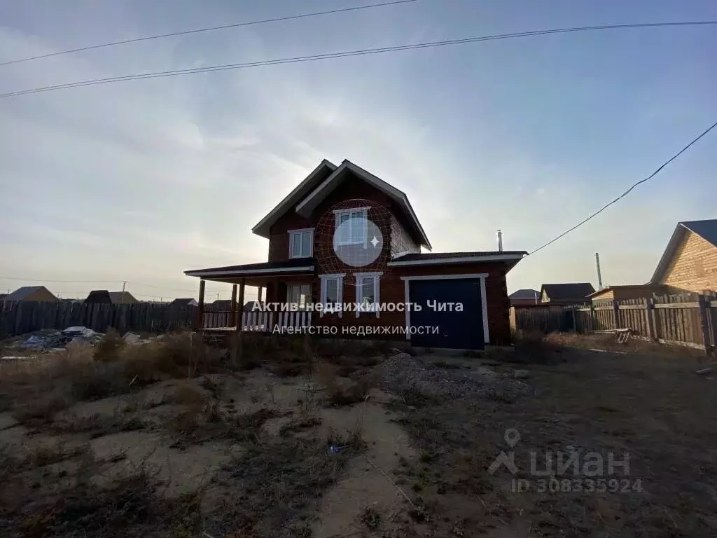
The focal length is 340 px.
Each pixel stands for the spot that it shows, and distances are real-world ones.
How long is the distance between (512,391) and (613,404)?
1.64 m

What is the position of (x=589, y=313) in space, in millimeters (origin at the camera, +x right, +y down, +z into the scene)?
(13530, 2600, 19656)

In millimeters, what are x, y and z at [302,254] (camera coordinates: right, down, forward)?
(-2608, -672, 15750)

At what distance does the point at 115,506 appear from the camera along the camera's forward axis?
298 cm

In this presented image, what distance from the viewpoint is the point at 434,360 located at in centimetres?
1020

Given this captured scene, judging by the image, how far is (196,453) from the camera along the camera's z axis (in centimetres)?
412

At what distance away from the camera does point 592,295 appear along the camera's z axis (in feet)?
90.3

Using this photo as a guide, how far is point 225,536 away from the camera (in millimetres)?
2523

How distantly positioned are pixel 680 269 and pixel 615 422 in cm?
2206

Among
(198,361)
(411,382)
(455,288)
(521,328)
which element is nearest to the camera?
(411,382)

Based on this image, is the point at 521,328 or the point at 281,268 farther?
the point at 521,328

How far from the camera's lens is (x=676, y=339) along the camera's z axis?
471 inches

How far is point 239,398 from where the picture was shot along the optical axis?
658 cm

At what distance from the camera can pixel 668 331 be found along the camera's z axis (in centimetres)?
1249

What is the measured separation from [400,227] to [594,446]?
1210 cm

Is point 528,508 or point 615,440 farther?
point 615,440

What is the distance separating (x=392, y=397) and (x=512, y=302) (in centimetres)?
4429

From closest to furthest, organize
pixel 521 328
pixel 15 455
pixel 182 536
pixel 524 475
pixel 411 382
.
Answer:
pixel 182 536
pixel 524 475
pixel 15 455
pixel 411 382
pixel 521 328

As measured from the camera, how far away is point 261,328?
14867 millimetres

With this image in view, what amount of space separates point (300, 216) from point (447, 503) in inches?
564

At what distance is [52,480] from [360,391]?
4307 mm

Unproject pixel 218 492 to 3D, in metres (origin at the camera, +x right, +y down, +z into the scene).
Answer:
(-1.33, 2.12, 3.20)

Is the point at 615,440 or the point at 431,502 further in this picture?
the point at 615,440
